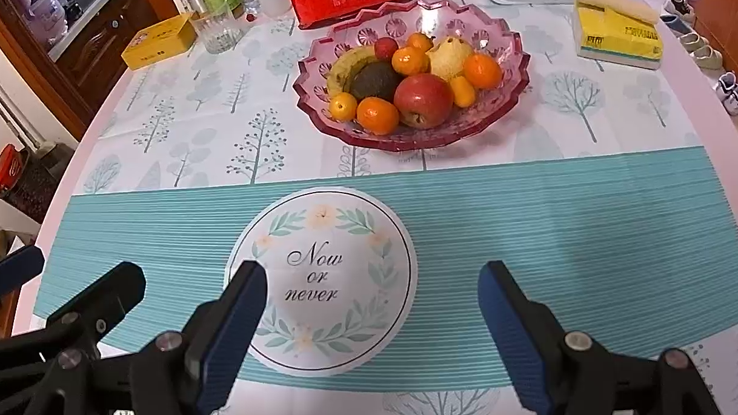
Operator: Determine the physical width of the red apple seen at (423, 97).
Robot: Around 6.5 centimeters
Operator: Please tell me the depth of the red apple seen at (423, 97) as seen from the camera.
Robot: Around 38.7 centimeters
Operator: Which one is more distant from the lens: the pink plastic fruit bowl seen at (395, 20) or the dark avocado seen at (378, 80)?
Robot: The pink plastic fruit bowl
